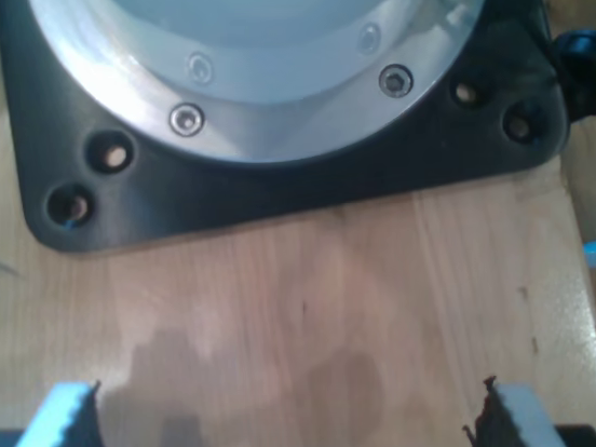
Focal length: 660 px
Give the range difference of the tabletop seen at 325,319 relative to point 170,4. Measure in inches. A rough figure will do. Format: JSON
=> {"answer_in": 3}
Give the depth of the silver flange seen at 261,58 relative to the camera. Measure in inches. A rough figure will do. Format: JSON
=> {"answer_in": 4}
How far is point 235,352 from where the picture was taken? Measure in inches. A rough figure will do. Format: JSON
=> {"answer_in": 7}
